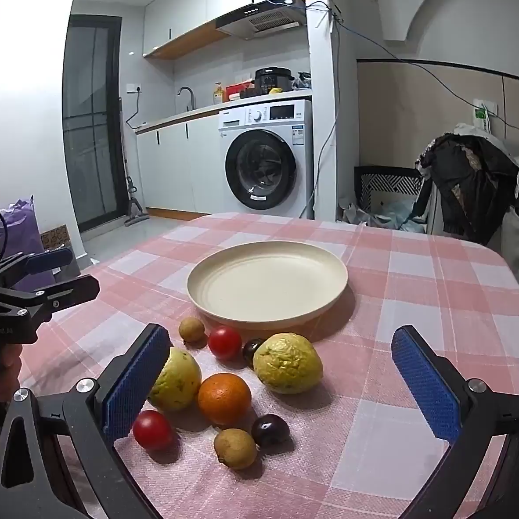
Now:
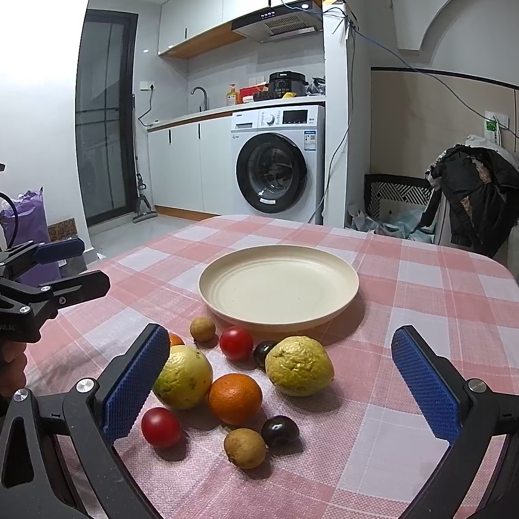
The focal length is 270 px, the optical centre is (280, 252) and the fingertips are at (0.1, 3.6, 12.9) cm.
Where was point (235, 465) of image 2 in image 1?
[227, 466]
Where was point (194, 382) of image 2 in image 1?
[182, 384]
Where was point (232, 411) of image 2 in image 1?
[221, 411]
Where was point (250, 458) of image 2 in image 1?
[240, 458]
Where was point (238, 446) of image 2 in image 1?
[227, 447]
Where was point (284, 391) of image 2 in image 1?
[273, 389]
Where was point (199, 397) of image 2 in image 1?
[188, 398]
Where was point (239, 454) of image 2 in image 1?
[228, 454]
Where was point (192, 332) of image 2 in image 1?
[181, 333]
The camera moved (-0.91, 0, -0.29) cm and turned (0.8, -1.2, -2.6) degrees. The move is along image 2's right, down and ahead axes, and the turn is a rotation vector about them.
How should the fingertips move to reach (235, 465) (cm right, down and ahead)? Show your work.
In image 1: (227, 466)
Lens distortion: too large to triangulate
Depth ≈ 12.7 cm
Right of the camera ≈ -2.8 cm
Down from the camera ≈ 13.3 cm
From the fingertips = (right, down, depth) - fingertips = (-2.8, 13.3, 12.7) - (0.1, 3.6, 12.9) = (-2.9, 9.7, -0.2) cm
Between the fingers? no
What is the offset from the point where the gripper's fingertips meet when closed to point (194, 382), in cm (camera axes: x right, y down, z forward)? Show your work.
In image 1: (182, 384)
Lens distortion: too large to triangulate
Depth ≈ 16.4 cm
Right of the camera ≈ -5.9 cm
Down from the camera ≈ 9.0 cm
From the fingertips = (right, down, depth) - fingertips = (-5.9, 9.0, 16.4) - (0.1, 3.6, 12.9) = (-6.0, 5.4, 3.5) cm
Between the fingers? no
